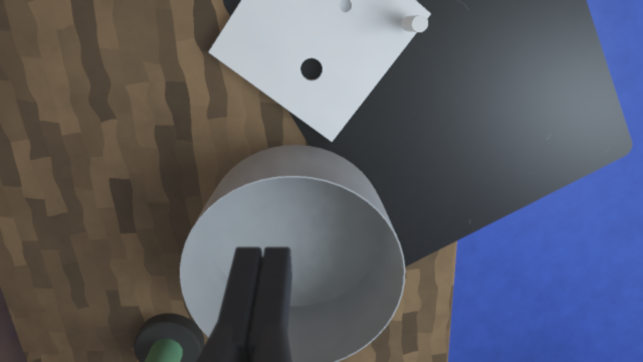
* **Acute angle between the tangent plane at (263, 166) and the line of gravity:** 0 degrees
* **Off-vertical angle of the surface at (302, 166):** 0 degrees
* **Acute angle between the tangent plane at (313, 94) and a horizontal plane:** 0 degrees
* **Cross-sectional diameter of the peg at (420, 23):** 15 mm
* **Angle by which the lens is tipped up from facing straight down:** 20 degrees
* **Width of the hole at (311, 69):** 24 mm
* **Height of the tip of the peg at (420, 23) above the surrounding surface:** 48 mm
